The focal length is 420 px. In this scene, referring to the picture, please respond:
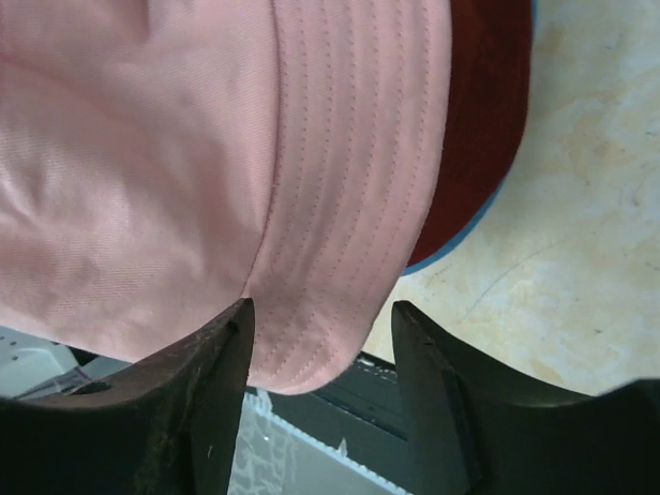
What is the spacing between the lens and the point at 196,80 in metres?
0.146

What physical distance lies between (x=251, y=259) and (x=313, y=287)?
0.026 m

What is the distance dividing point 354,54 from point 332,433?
411 millimetres

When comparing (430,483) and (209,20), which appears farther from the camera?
(209,20)

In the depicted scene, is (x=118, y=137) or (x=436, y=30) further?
(x=118, y=137)

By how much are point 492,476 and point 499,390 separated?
1.4 cm

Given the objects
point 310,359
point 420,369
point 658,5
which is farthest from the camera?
point 658,5

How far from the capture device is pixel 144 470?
0.203ft

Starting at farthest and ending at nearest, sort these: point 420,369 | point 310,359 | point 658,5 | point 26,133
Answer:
point 658,5, point 310,359, point 26,133, point 420,369

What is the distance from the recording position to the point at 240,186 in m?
0.154

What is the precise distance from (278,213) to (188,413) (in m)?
0.086

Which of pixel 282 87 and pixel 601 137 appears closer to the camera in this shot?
pixel 282 87

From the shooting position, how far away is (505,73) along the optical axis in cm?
19.5

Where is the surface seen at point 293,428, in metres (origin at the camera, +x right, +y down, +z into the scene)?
(-0.043, 0.210, 0.485)

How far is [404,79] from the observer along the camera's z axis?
13.3 cm

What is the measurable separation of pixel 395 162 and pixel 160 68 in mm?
89

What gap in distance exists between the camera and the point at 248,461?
0.548m

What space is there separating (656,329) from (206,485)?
0.299 meters

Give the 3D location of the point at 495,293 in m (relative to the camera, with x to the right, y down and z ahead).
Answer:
(0.130, 0.036, 0.327)

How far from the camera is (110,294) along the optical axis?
155 millimetres

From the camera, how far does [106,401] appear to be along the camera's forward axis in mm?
66

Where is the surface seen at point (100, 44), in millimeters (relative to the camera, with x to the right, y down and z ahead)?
(-80, -71, 146)

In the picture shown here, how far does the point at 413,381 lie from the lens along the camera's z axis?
11.7 cm
